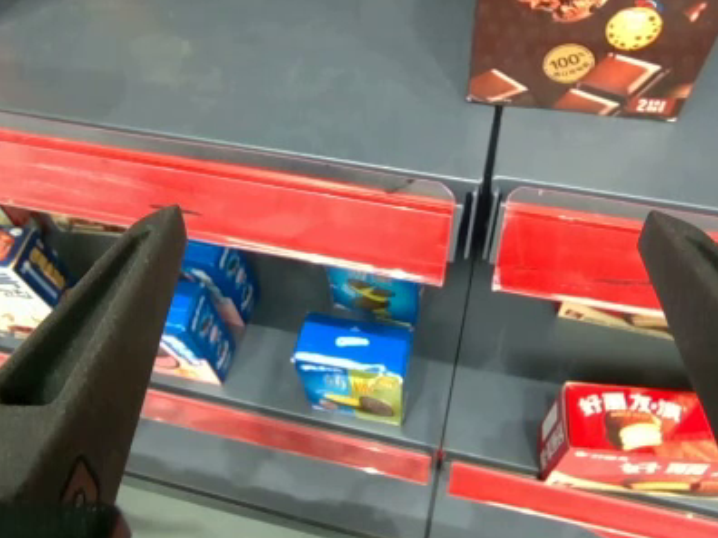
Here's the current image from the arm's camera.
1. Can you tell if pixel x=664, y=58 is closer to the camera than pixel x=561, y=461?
Yes
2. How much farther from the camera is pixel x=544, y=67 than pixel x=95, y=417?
0.156 meters
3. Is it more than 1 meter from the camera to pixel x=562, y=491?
No
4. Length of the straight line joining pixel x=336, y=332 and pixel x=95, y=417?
0.445 meters
